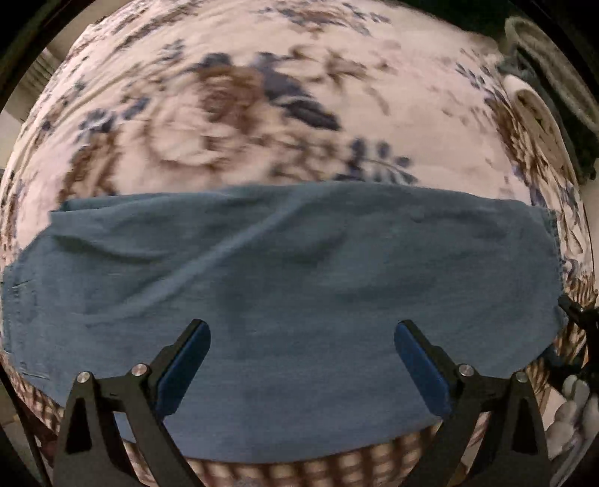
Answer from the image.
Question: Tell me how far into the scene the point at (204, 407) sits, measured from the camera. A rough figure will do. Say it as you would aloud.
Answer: Seventeen centimetres.

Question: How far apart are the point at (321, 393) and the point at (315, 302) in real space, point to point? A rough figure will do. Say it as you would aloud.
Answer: Eight centimetres.

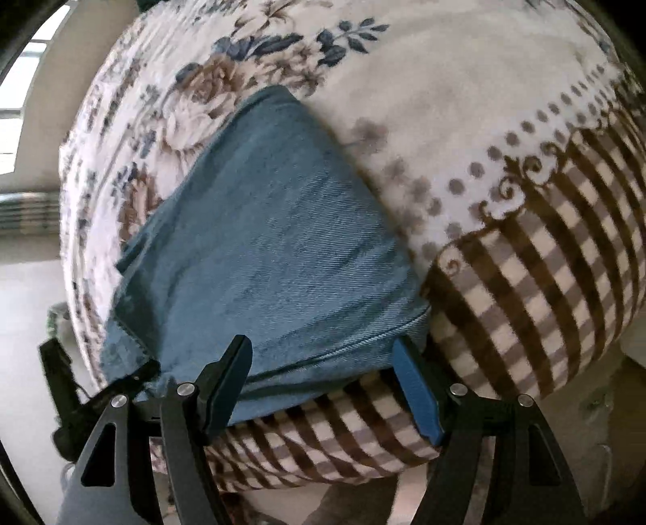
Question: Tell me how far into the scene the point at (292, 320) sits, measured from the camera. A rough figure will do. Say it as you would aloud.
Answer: Thirteen centimetres.

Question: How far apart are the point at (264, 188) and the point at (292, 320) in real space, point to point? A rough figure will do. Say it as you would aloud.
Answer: Eight centimetres.

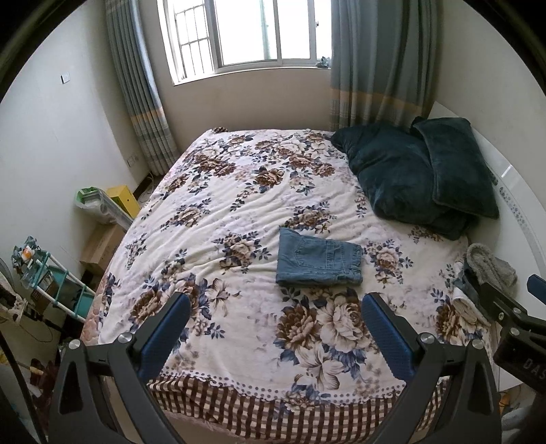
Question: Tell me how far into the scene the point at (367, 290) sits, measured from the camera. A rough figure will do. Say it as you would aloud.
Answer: Sixty-seven centimetres.

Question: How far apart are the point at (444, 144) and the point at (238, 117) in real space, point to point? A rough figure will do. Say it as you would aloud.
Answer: One hundred sixty-four centimetres.

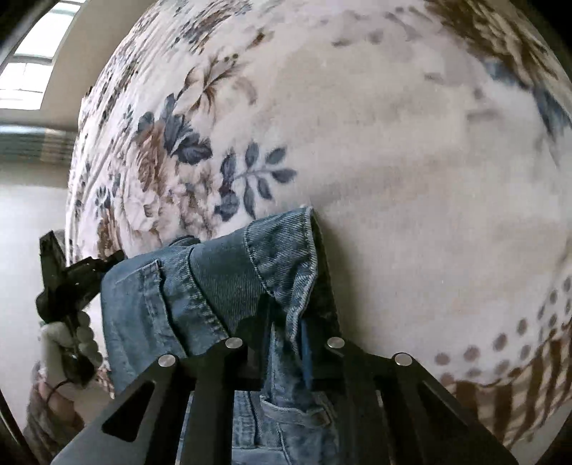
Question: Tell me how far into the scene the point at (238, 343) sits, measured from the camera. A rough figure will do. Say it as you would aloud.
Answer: Seven centimetres.

